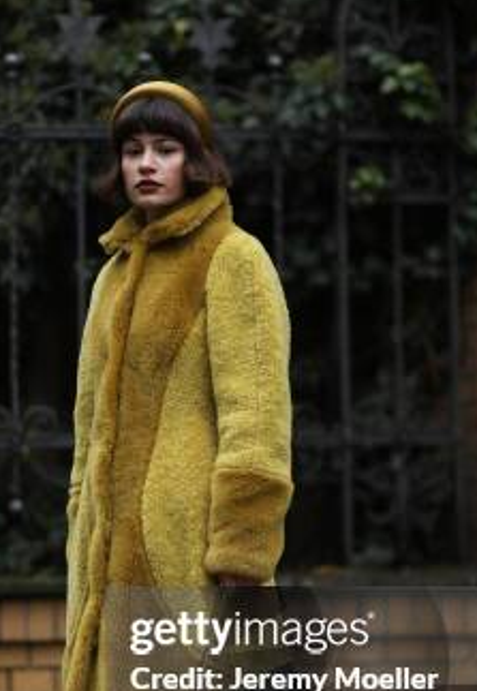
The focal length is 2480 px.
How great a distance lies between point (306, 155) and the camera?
8.04m

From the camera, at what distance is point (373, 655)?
7345 mm

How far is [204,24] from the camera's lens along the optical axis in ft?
25.6

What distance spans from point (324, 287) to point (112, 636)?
359 centimetres

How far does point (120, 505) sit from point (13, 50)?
391 centimetres

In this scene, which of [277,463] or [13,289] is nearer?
[277,463]

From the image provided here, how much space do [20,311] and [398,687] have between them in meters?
2.13

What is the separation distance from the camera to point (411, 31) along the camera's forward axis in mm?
8147

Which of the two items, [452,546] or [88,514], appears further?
[452,546]

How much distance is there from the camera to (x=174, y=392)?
15.8 feet

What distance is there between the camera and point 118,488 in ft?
15.8

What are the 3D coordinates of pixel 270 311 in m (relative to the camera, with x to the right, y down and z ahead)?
(0.06, -0.07, 4.80)

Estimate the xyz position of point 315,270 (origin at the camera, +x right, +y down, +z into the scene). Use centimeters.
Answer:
(25, -25, 819)

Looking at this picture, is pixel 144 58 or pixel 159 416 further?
pixel 144 58

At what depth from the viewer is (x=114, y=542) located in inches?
188

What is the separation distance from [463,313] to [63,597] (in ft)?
5.84

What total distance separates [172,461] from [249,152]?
341cm

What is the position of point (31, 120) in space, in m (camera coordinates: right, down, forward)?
(-0.67, -0.73, 8.10)

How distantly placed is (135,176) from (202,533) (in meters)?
0.75

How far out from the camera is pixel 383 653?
7.44m

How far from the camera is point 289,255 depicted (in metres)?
8.21
